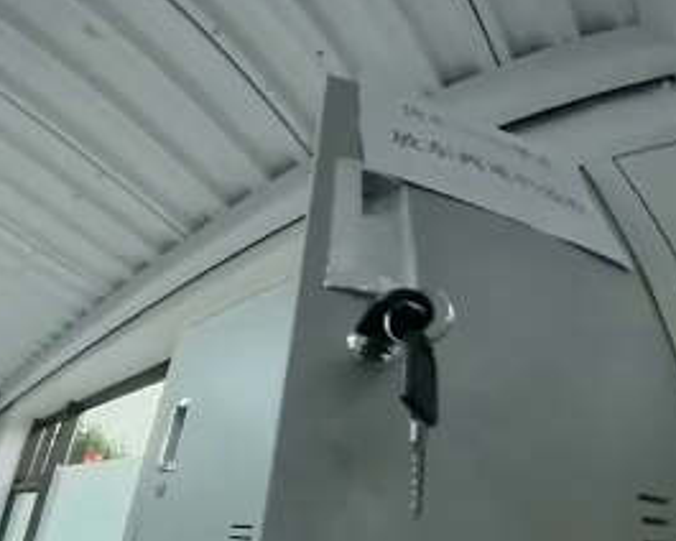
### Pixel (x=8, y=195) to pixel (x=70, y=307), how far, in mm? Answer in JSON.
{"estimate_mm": 926}

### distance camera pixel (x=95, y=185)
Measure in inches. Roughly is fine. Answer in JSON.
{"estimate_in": 65}

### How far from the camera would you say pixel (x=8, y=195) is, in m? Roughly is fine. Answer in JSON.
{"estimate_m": 1.61}

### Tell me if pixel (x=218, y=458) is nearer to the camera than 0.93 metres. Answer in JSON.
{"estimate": true}

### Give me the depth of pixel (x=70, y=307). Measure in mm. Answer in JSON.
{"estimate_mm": 2238}

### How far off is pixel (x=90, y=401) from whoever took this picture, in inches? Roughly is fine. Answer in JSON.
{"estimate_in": 99}

